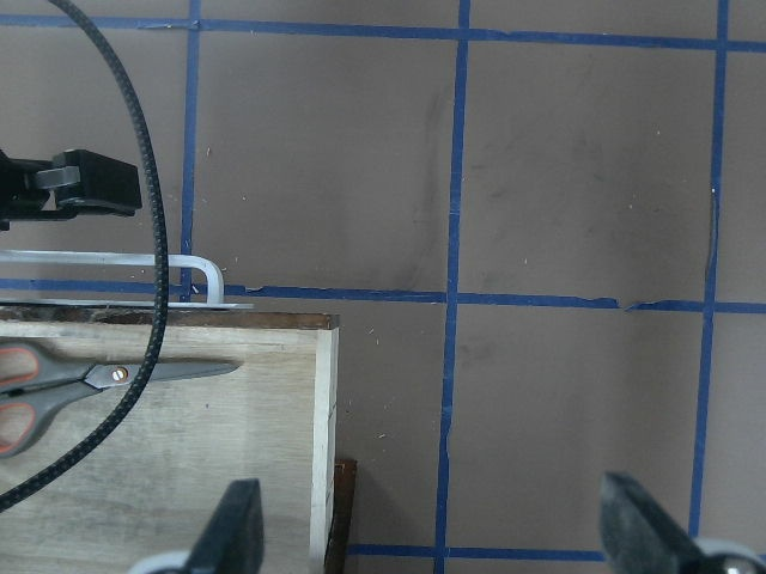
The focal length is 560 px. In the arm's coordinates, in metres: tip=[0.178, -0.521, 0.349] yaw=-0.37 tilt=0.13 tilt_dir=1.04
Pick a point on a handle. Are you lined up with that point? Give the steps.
Handle: pixel (28, 415)
Spot straight below the gripper: (394, 361)
Error right in the picture ≈ -0.261 m
Error up in the picture ≈ -0.020 m
Picture right, in the arm's axes = (cos(yaw), sin(yaw)) = (cos(-0.37), sin(-0.37)) = (0.932, -0.362)
Picture up, in the arm's axes = (-sin(yaw), cos(yaw)) = (0.362, 0.932)
Move = error right × picture right + error up × picture up = -0.261 × (0.932, -0.362) + (-0.020) × (0.362, 0.932) = (-0.250, 0.076) m
Target = tip + move = (0.178, -0.521) + (-0.250, 0.076) = (-0.072, -0.445) m
Distance to move = √((-0.250)² + 0.076²) = 0.261 m
Lined up (within 0.02 m)? 0.261 ≥ 0.02, so no
